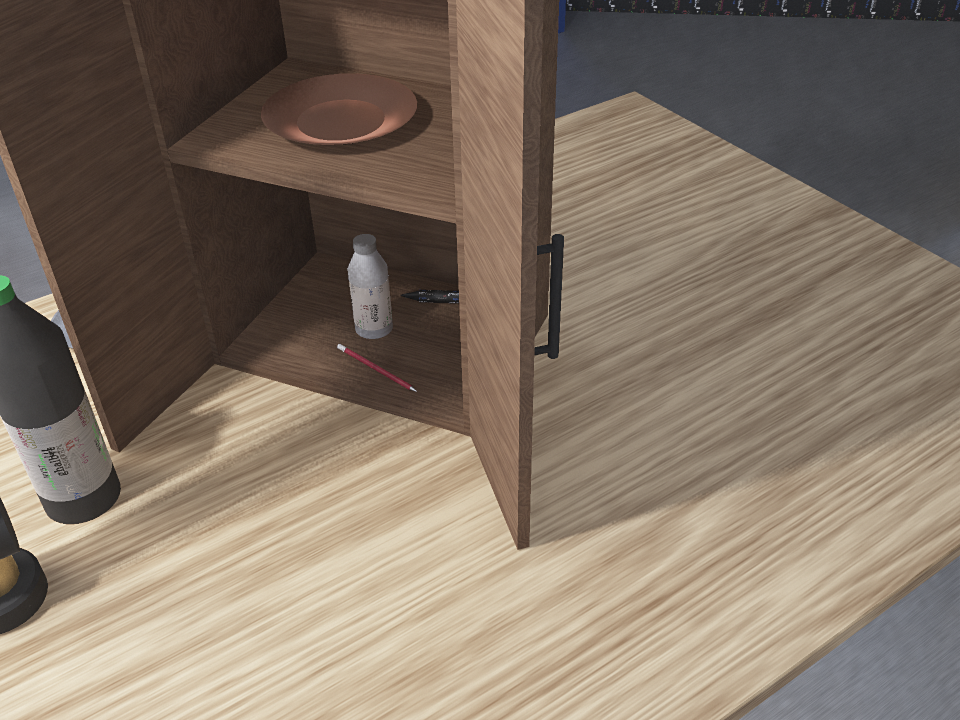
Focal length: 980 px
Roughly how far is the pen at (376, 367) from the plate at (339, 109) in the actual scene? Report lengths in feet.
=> 1.1 ft
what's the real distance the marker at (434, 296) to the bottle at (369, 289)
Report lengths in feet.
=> 0.4 ft
